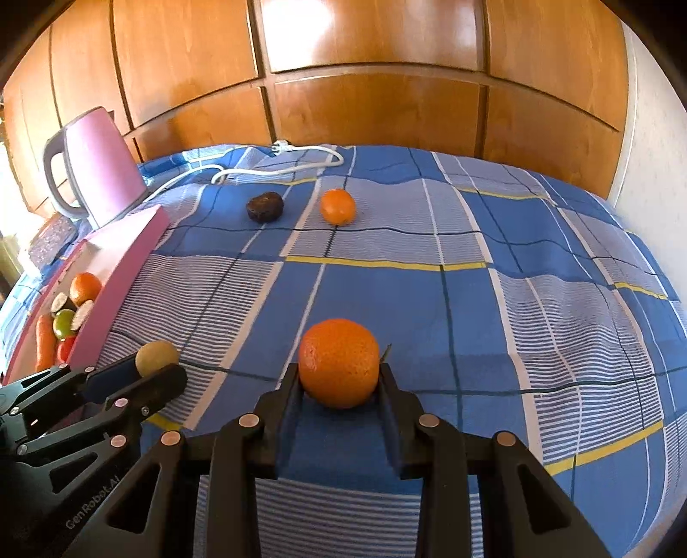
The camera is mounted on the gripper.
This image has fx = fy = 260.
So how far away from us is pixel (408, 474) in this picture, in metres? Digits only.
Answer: 0.065
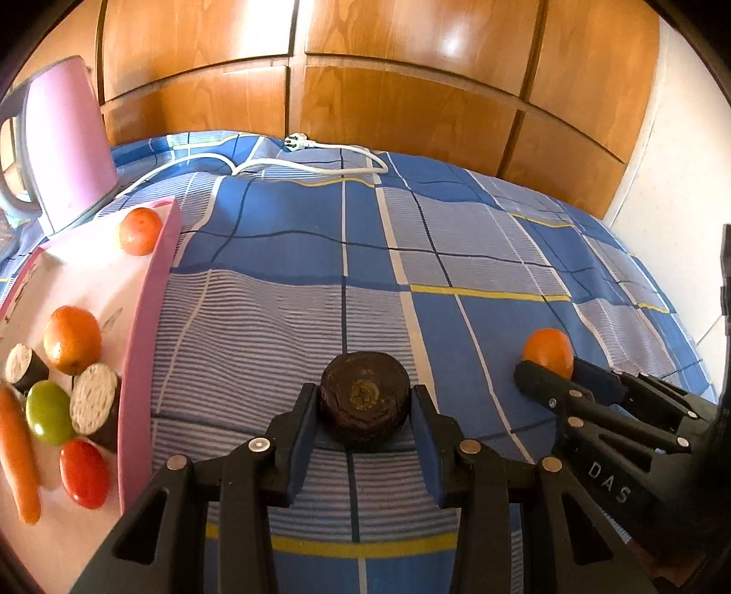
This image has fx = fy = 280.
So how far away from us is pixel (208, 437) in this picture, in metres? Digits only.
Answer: 0.103
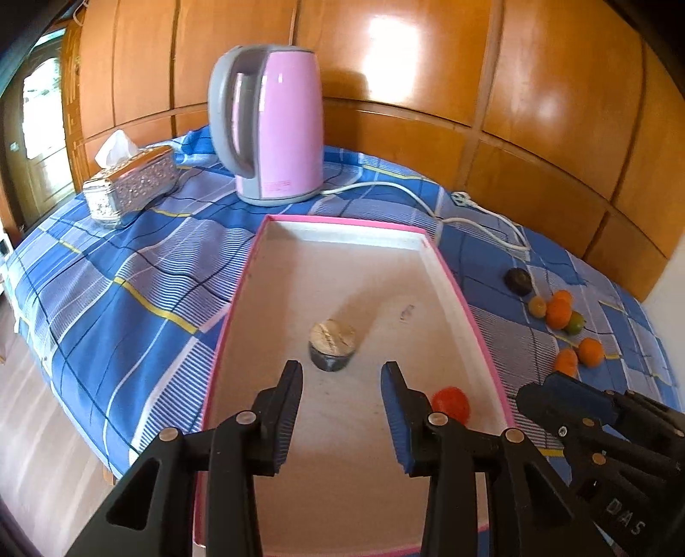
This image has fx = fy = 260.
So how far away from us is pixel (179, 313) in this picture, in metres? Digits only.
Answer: 0.193
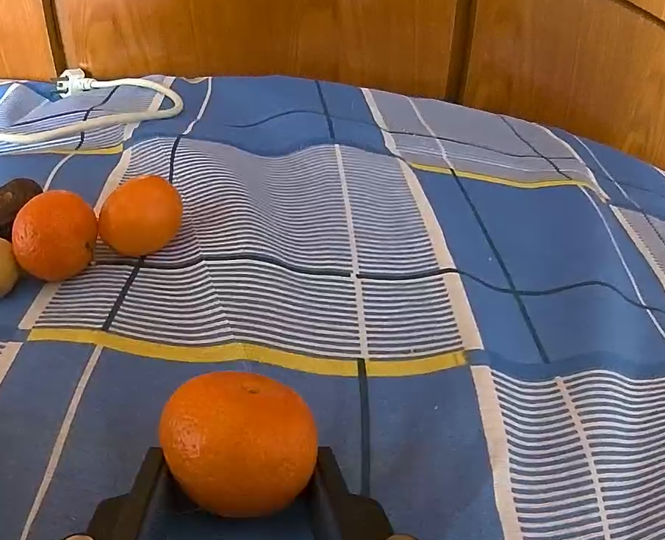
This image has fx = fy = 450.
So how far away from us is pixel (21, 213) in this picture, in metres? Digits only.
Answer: 0.152
